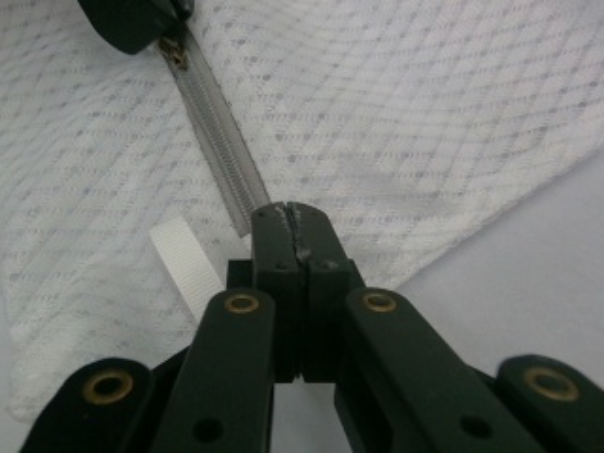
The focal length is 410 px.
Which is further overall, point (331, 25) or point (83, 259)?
point (331, 25)

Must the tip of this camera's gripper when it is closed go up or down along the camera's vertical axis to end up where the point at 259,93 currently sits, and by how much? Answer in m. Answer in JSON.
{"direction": "up", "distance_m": 0.049}

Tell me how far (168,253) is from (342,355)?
0.043m

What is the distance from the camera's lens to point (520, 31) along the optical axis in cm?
14.1

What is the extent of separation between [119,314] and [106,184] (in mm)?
48

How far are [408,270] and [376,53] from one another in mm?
76

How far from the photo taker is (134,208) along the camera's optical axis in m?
0.112

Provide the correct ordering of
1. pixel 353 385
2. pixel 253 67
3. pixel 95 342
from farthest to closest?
pixel 253 67 → pixel 95 342 → pixel 353 385

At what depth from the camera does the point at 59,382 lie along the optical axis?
0.087m

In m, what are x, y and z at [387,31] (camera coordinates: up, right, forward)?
(0.068, 0.029, 0.145)

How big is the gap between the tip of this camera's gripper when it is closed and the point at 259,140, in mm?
37

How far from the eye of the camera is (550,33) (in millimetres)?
140

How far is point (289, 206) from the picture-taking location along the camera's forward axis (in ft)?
0.310

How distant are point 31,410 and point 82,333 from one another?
2.0 cm

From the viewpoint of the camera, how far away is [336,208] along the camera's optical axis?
119 mm

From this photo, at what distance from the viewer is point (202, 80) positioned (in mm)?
131

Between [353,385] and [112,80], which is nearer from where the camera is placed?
[353,385]

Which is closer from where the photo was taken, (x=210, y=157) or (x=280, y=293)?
(x=280, y=293)

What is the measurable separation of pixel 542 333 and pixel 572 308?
10 mm

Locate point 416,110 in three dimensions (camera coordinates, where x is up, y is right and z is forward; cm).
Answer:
(3.6, 3.5, 13.2)

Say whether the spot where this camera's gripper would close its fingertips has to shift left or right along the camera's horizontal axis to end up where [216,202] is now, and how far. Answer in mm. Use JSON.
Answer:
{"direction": "left", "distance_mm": 22}

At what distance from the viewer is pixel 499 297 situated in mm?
110

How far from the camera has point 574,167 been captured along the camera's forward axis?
0.123 meters

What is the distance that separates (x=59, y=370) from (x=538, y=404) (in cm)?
9.1

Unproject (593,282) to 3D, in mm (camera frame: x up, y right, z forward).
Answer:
(-14, 73, 111)

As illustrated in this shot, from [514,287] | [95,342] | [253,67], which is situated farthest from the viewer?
[253,67]

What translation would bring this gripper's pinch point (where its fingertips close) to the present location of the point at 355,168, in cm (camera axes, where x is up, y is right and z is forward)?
(2.4, 1.8, 1.1)
